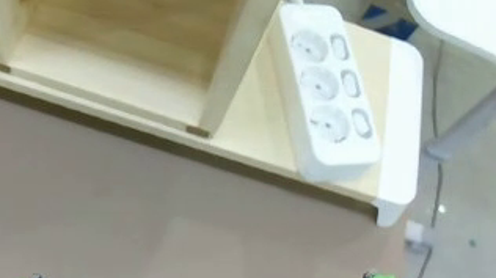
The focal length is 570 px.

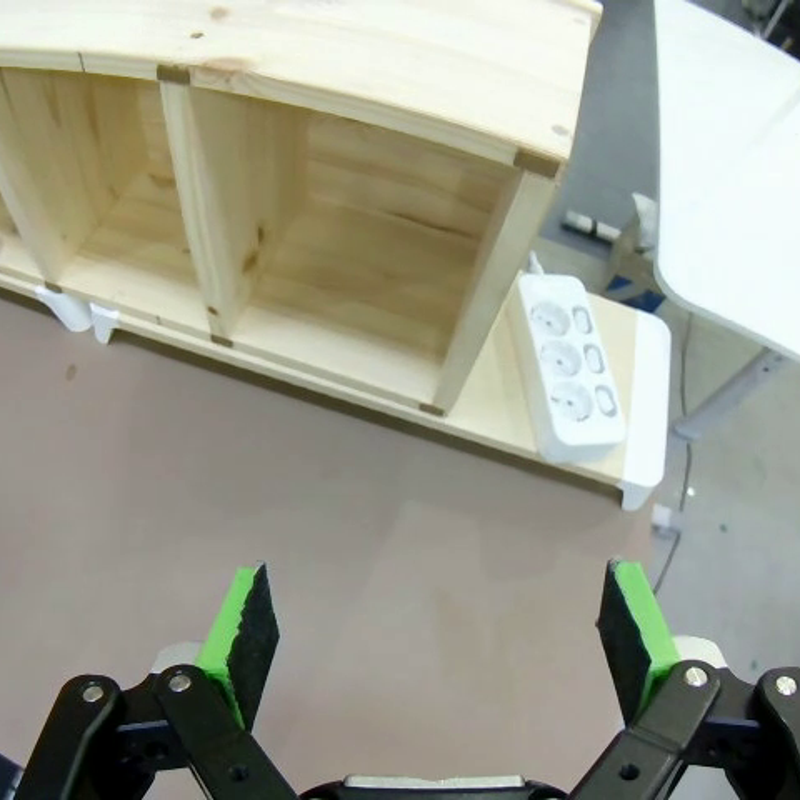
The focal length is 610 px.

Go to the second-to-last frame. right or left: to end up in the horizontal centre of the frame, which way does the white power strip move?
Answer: left
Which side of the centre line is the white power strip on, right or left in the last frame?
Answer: right
